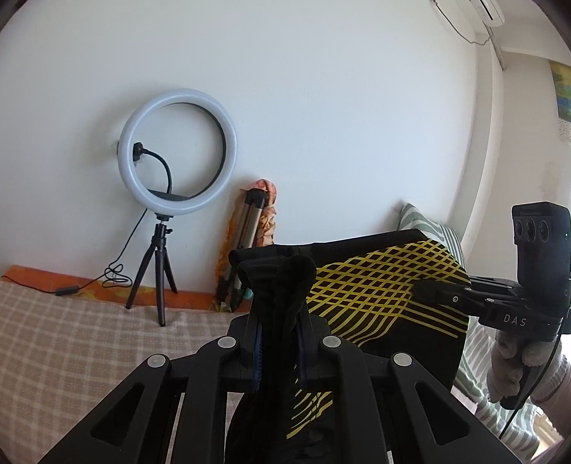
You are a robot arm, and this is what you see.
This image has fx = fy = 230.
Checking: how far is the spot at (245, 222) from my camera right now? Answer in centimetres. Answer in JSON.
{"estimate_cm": 50.7}
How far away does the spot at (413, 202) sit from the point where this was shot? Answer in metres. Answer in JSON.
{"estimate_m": 0.823}
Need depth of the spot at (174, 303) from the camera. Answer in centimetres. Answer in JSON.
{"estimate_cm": 48.4}
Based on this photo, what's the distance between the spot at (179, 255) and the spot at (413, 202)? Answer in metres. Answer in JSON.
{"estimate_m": 0.853}
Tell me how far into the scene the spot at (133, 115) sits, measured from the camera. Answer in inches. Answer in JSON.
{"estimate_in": 11.7}
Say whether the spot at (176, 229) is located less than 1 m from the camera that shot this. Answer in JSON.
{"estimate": true}
